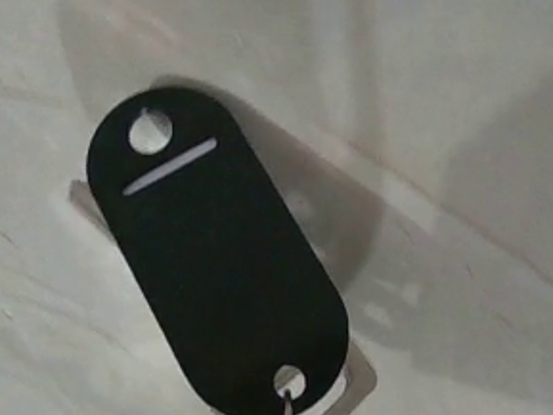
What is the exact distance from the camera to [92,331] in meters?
0.129

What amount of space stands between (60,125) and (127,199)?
0.025m

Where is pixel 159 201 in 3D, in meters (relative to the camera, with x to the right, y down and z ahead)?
(-0.015, -0.001, 0.099)

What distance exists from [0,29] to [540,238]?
0.274 feet

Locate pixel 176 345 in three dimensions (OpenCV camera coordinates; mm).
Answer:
(-13, 17, 95)

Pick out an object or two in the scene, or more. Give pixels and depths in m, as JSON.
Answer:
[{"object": "key", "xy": [221, 259], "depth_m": 0.096}]

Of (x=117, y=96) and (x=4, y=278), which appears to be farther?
(x=4, y=278)

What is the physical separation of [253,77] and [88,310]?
0.171ft

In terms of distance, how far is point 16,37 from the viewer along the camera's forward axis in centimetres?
11.3

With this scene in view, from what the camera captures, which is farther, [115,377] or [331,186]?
[115,377]

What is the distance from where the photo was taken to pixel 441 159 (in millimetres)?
99

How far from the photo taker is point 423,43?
0.094m

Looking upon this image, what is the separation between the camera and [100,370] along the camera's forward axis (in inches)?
5.21

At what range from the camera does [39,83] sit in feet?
0.377

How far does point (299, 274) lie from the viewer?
0.094m

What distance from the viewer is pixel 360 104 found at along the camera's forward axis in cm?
10.0

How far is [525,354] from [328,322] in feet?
0.104

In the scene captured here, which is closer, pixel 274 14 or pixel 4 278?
pixel 274 14
